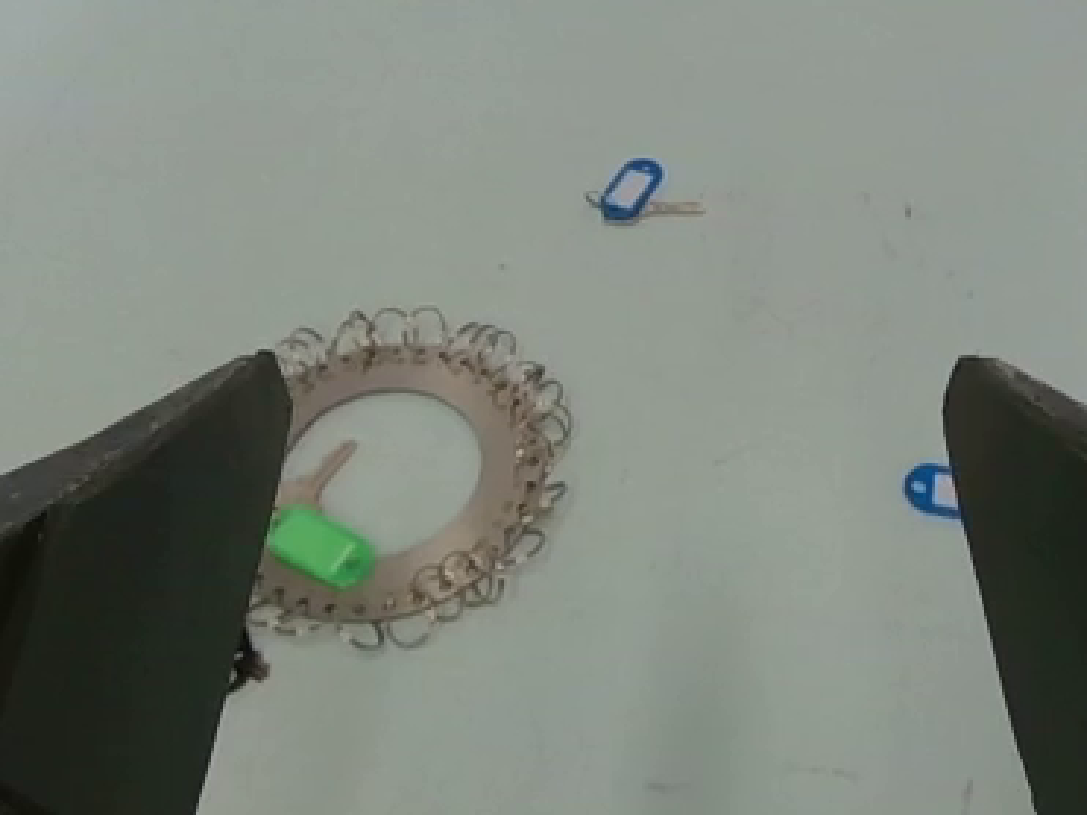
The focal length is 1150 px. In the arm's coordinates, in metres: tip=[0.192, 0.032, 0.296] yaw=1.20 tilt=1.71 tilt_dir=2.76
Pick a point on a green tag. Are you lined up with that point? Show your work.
Green tag: pixel (306, 540)
Where the gripper would land if lowered vertically: below the image
Error right in the image ≈ -0.141 m
Error up in the image ≈ 0.156 m
Image right, in the arm's axes = (cos(yaw), sin(yaw)) = (cos(1.20), sin(1.20)) = (0.362, 0.932)
Image up, in the arm's axes = (-sin(yaw), cos(yaw)) = (-0.932, 0.362)
Move = error right × image right + error up × image up = -0.141 × (0.362, 0.932) + 0.156 × (-0.932, 0.362) = (-0.196, -0.075) m
Target = tip + move = (0.192, 0.032) + (-0.196, -0.075) = (-0.004, -0.043) m
Length of the move = √((-0.196)² + (-0.075)²) = 0.210 m
Lined up (within 0.02 m)? 0.210 ≥ 0.02, so no
